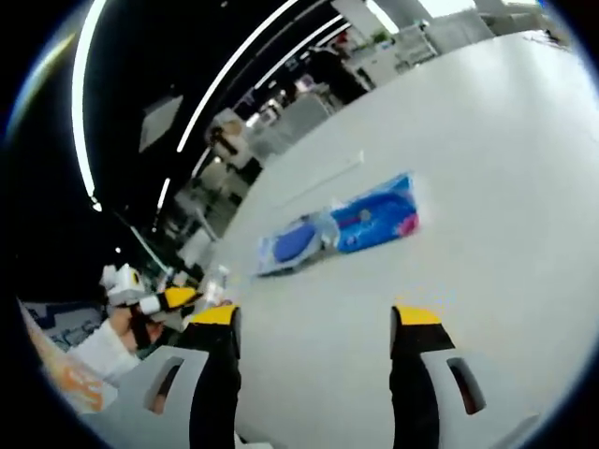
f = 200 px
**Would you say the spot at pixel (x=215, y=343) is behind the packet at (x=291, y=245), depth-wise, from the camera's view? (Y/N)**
N.

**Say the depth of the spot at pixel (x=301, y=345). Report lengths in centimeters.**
22.4

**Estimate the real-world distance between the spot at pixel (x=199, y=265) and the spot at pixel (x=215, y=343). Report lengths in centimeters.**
215.1

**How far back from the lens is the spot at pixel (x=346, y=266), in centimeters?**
26.5

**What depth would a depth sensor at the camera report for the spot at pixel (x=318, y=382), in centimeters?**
17.1

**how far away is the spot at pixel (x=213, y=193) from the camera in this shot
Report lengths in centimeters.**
460.8

